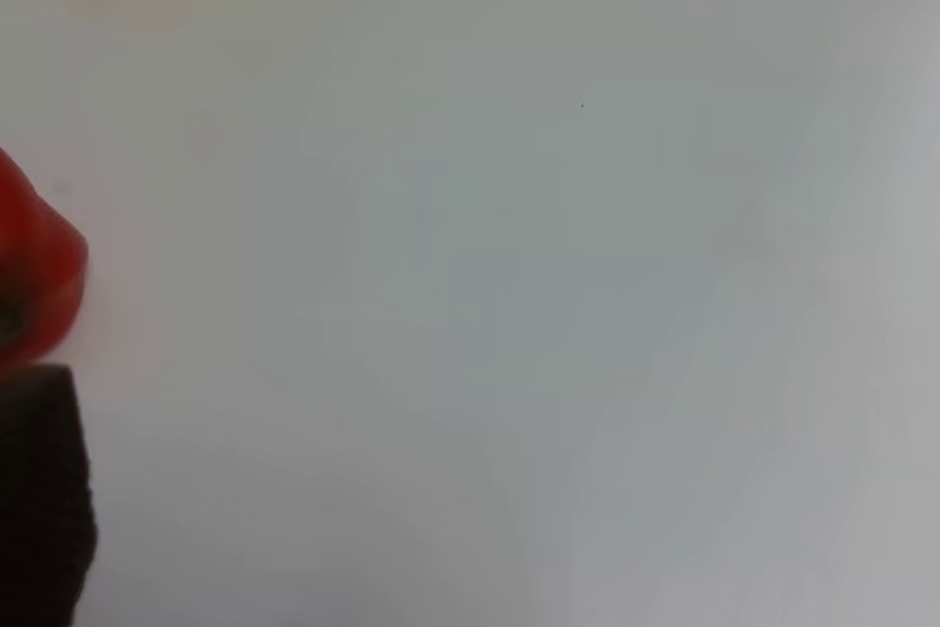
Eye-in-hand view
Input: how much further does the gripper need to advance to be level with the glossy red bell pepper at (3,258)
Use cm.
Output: 21.4
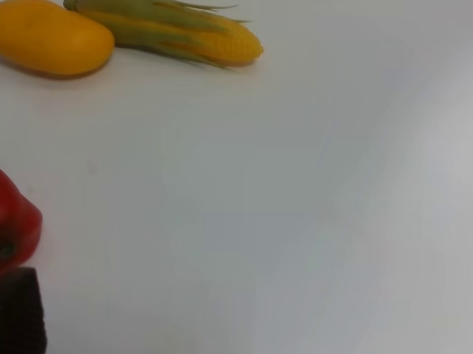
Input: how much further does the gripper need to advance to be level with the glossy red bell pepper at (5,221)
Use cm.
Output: 21.4
